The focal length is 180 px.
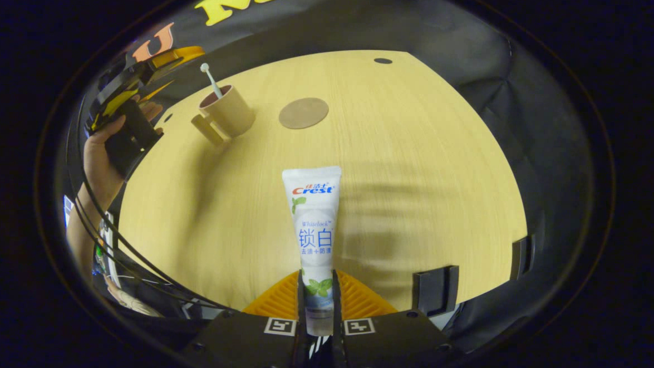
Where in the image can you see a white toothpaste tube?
(313, 221)

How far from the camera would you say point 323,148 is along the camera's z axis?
0.843 ft

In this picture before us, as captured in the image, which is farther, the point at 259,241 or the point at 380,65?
the point at 380,65

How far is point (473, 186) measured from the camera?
196mm

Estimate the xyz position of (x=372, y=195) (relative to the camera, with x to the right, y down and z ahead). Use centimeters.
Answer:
(5.6, 1.5, 21.5)

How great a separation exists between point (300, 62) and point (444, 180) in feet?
1.788

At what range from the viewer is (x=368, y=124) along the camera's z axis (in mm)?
265

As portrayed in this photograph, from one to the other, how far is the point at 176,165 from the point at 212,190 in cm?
19.4

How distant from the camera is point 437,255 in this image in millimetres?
168

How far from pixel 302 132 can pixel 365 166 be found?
0.405 feet

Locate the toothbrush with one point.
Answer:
[210,79]

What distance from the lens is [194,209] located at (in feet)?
0.825

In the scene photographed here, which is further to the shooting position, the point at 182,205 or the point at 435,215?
the point at 182,205

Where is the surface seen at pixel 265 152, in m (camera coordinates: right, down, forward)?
(-0.100, -0.059, 0.274)

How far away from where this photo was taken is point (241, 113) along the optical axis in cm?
28.1

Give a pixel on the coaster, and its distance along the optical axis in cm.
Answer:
[304, 113], 30.0 cm

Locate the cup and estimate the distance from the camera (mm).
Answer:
[226,116], 263 mm

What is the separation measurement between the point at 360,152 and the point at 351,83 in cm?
21.5

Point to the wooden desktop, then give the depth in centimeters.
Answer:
[411,182], 21.4 centimeters

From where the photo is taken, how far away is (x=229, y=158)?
28.5 cm

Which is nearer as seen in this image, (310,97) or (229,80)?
(310,97)

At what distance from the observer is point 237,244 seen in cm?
21.3
